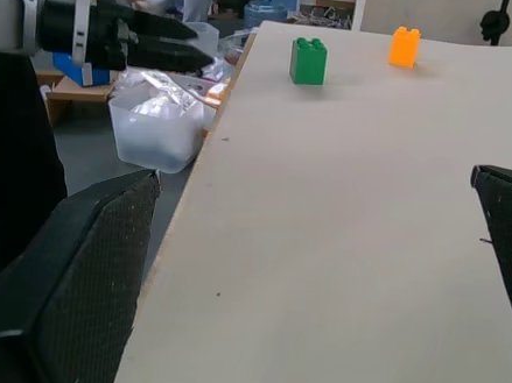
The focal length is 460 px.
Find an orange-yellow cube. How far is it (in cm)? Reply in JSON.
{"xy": [405, 43], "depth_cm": 57.1}
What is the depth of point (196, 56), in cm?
42.5
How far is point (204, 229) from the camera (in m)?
0.266
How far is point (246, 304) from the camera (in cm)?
22.0
